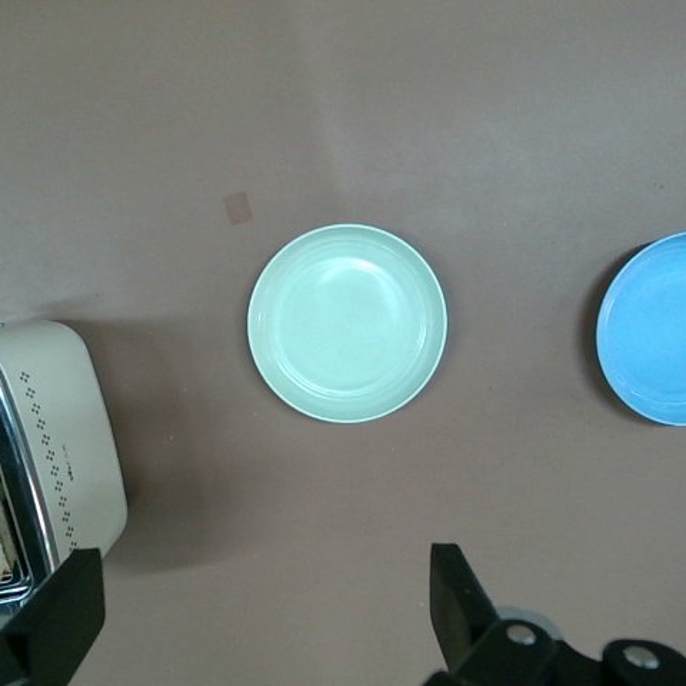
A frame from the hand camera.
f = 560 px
If the arm jogs its gripper a bit to the right in the camera image, does that move it away from or toward the toaster?
Away from.
In a left-to-right scan of the image, is the toaster met after or before the midpoint?
Before.
